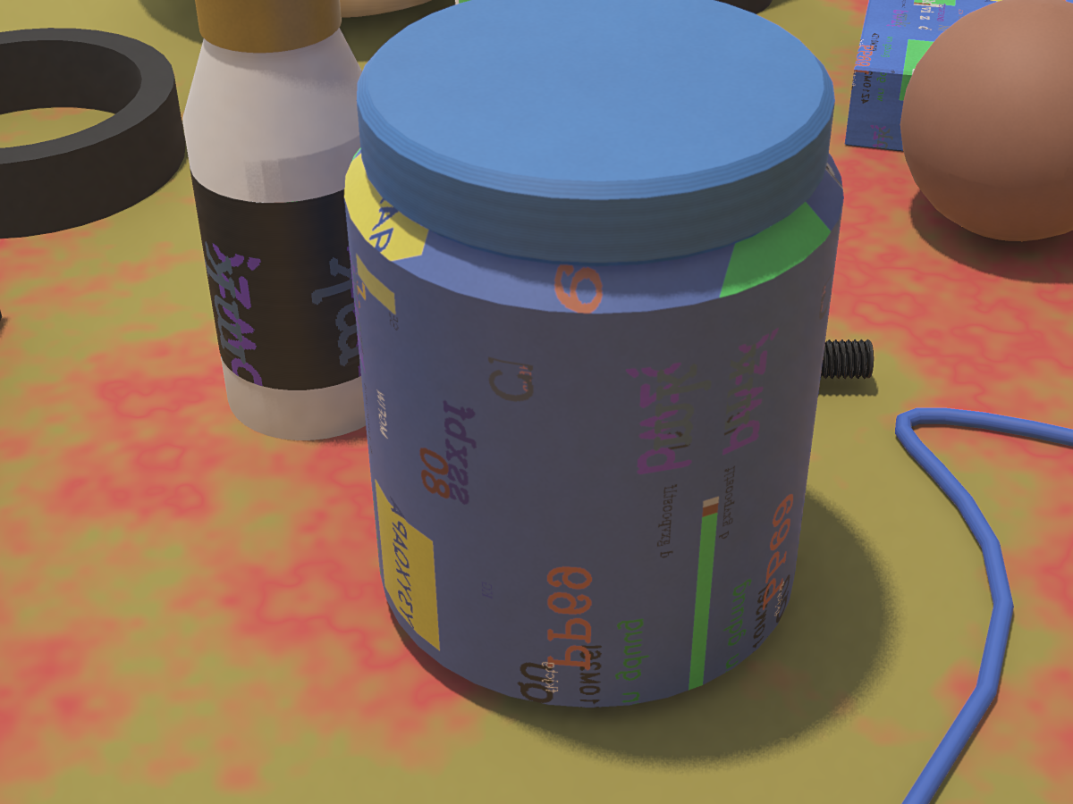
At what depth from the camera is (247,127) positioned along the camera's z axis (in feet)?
1.04

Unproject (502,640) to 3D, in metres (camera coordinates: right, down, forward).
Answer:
(-0.006, 0.045, 0.282)

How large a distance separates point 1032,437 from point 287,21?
0.645 ft

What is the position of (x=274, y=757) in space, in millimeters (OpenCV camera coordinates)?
(-50, 67, 286)

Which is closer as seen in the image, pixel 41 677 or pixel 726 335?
pixel 726 335

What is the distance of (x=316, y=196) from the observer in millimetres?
326

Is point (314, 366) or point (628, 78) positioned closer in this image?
point (628, 78)

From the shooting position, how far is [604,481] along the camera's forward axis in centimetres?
25.4

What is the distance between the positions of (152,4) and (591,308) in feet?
1.32

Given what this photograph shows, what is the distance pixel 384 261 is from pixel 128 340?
17.0 centimetres

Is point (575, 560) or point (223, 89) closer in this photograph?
point (575, 560)

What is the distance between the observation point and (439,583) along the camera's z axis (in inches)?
11.14

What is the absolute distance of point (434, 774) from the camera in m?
0.28

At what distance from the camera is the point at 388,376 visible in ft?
0.87

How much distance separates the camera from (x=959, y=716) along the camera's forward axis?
0.29 m

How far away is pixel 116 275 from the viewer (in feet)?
1.39

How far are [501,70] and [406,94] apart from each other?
1.8 centimetres
